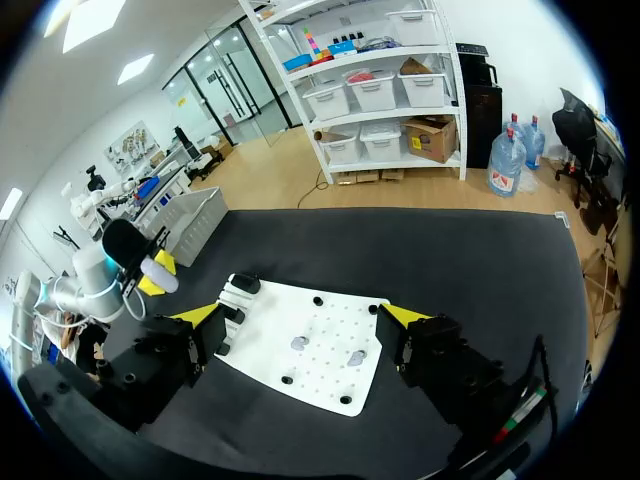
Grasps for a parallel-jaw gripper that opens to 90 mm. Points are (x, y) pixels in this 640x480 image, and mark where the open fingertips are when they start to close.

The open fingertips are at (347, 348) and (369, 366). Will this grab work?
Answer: No

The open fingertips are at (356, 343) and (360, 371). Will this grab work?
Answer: Yes

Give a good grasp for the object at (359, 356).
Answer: [[355, 334], [359, 381]]

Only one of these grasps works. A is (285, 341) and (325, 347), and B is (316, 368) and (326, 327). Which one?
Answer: A

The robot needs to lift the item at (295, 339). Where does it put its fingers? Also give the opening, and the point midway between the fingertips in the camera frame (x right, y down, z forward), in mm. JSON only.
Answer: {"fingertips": [[290, 348], [316, 342]], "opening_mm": 37, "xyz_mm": [-6, 146, 247]}

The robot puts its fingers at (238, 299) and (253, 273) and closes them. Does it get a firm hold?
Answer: Yes

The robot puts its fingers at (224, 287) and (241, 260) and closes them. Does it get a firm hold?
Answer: No

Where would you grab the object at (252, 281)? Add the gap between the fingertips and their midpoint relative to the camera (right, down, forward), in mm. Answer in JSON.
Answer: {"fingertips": [[239, 301], [255, 273]], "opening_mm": 59, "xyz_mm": [-105, 94, 352]}

